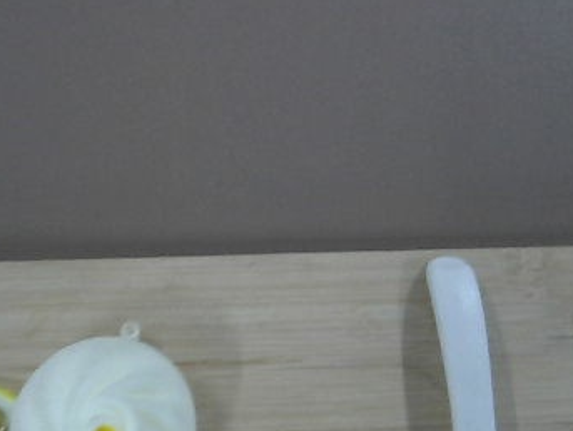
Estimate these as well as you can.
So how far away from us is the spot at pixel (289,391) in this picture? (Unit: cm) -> ~27.8 centimeters
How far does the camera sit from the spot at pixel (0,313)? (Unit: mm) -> ~271 millimeters
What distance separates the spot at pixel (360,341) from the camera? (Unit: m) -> ~0.285 meters
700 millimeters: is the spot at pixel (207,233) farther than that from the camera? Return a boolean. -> false
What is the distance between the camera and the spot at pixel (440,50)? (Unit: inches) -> ~12.8 inches
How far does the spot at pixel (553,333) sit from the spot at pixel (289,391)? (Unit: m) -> ~0.102 meters
